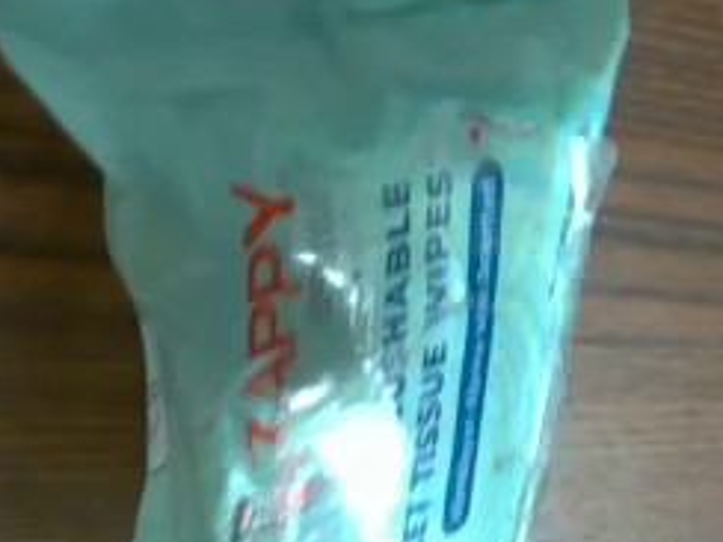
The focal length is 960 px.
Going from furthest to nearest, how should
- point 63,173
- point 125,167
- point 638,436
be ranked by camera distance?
point 638,436 > point 63,173 > point 125,167

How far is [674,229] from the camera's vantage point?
0.574 feet

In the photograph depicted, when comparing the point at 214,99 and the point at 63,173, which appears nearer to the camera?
the point at 214,99

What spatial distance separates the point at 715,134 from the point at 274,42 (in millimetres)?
96

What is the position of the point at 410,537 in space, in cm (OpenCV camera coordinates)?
(0.5, 3.1, 11.3)

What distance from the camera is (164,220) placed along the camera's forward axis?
0.096 m

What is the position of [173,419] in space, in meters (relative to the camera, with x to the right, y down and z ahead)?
(-0.020, 0.016, 0.100)

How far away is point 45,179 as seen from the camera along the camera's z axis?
0.121 meters

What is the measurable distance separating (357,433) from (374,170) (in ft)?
0.093

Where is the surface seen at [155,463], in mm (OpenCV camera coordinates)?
(-23, 21, 104)

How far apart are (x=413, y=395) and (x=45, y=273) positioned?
0.174 ft

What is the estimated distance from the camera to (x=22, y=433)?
133 millimetres

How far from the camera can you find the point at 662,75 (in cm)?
16.1

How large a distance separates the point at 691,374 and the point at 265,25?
0.400ft

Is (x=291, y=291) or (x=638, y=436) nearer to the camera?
(x=291, y=291)

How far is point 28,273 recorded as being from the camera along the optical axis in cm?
12.5

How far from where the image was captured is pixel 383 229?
3.94 inches

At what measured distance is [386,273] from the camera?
10.1 centimetres

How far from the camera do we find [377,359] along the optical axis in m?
0.103

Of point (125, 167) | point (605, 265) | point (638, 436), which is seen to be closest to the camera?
point (125, 167)

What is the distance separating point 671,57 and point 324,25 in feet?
0.247
